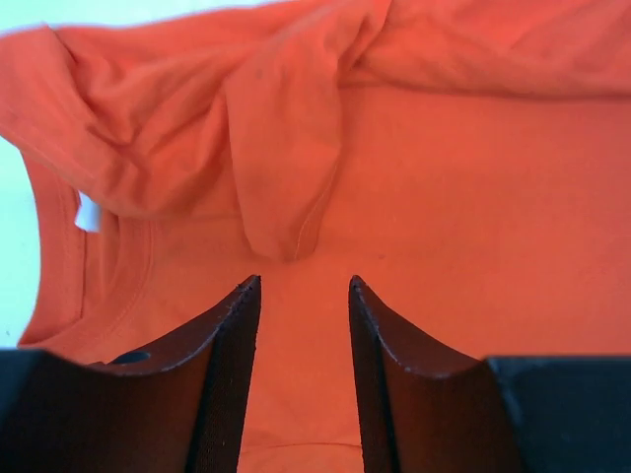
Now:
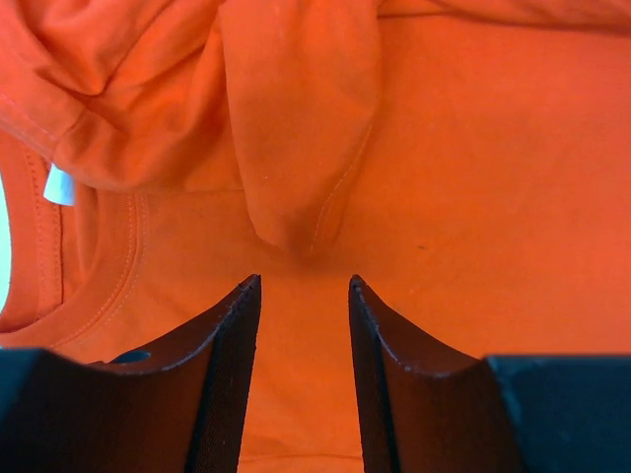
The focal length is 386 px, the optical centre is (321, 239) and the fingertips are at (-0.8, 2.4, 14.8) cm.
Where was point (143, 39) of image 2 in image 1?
[165, 103]
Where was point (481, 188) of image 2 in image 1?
[423, 211]
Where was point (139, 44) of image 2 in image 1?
[162, 107]
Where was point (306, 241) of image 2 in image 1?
[290, 253]
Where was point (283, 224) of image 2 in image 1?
[273, 238]
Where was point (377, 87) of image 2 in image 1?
[339, 137]
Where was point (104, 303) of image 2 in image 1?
[119, 314]
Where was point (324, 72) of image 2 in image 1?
[301, 127]
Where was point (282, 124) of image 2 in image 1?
[271, 163]
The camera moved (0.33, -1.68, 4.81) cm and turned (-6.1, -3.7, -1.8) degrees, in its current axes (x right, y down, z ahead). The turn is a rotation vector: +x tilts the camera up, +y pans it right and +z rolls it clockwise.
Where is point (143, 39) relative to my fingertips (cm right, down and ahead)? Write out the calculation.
In image 1: (165, 103)
Lens distortion: small
Without the rotation = (165, 103) rotated by (6.1, 3.7, 1.8) degrees = (192, 54)
Parallax in x = 192 - 143 = 49 px
Pixels from centre = 192 - 321 = -129 px
Depth = (focal length * move right - pixels from centre * move ahead) / parallax = (386 * 0.33 - (-129) * 4.81) / 49 = (127.38 - (-620.49)) / 49 = 747.87 / 49 = 15.3 cm
Right of the camera: about -7.1 cm
Down from the camera: about -8.1 cm
Offset = (right, down, depth) - fingertips = (-7.1, -8.1, 15.3) - (-0.8, 2.4, 14.8) = (-6.3, -10.5, 0.5) cm
Between the fingers? no
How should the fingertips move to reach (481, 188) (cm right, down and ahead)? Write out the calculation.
In image 1: (423, 211)
Lens distortion: small
Without the rotation = (423, 211) rotated by (6.1, 3.7, 1.8) degrees = (453, 172)
Parallax in x = 453 - 481 = -28 px
Pixels from centre = 453 - 321 = 132 px
Depth = (focal length * move right - pixels from centre * move ahead) / parallax = (386 * 0.33 - 132 * 4.81) / (-28) = (127.38 - 634.92) / (-28) = -507.54 / (-28) = 18.1 cm
Right of the camera = (x - centre x) * depth / focal length = (481 - 321) * 18.1 / 386 = 7.5 cm
Down from the camera = (y - centre y) * depth / focal length = (188 - 239) * 18.1 / 386 = -2.4 cm
Offset = (right, down, depth) - fingertips = (7.5, -2.4, 18.1) - (-0.8, 2.4, 14.8) = (8.3, -4.8, 3.3) cm
Between the fingers? no
